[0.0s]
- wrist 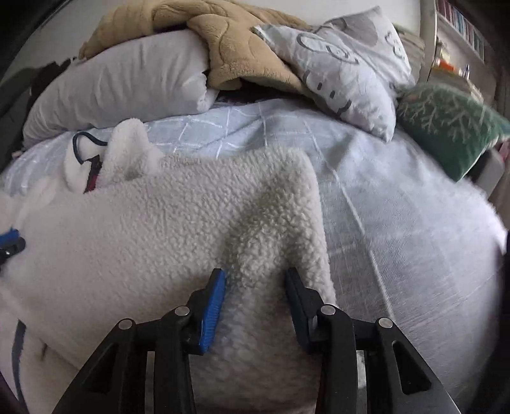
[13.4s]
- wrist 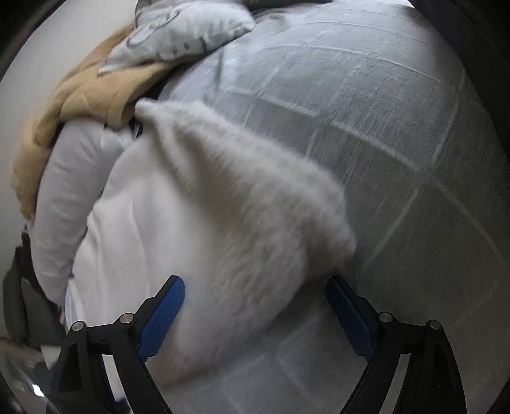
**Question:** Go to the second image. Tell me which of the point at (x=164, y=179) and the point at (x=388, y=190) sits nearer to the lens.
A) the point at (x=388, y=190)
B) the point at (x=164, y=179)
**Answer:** A) the point at (x=388, y=190)

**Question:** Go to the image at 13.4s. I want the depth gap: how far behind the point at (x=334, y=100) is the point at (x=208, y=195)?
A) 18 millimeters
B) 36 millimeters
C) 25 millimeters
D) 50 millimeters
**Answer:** B) 36 millimeters

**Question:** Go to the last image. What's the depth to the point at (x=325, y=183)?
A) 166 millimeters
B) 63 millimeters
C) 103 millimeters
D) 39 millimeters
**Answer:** C) 103 millimeters

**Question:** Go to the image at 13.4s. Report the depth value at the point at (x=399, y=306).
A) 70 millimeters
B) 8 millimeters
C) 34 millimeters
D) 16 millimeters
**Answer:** A) 70 millimeters

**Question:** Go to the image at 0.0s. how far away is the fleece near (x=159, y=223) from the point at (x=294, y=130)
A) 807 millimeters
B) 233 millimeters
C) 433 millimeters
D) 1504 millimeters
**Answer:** B) 233 millimeters

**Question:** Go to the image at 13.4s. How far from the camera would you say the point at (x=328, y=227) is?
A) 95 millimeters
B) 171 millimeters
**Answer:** A) 95 millimeters

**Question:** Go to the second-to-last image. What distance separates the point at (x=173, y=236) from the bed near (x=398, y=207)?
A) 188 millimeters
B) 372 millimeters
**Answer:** A) 188 millimeters

